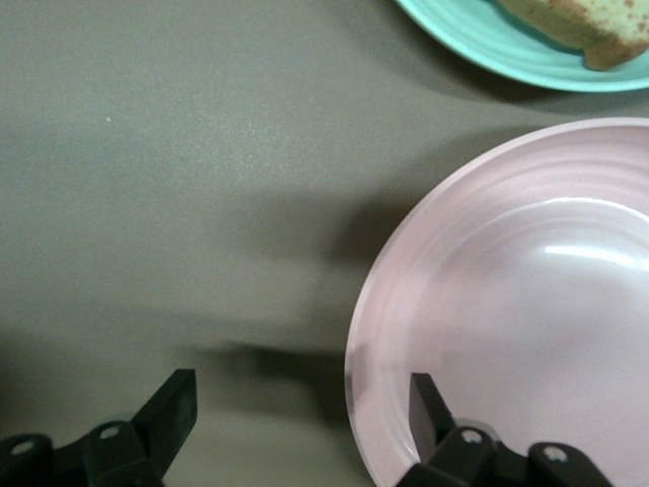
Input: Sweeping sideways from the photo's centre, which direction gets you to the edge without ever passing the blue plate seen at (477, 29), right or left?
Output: left
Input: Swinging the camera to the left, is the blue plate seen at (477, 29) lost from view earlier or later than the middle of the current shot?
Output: earlier
